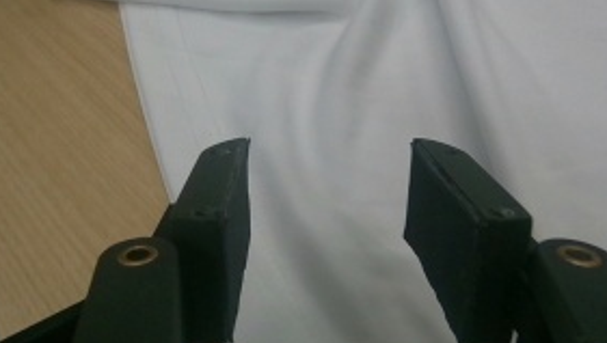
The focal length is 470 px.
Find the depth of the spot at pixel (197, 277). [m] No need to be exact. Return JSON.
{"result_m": 0.07}

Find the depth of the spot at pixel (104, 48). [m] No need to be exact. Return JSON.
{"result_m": 0.19}

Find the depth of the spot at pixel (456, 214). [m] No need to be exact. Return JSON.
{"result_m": 0.08}

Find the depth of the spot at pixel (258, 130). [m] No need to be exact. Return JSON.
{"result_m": 0.16}

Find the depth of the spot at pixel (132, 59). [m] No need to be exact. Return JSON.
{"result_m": 0.18}

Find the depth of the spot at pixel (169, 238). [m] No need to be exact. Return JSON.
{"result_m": 0.07}

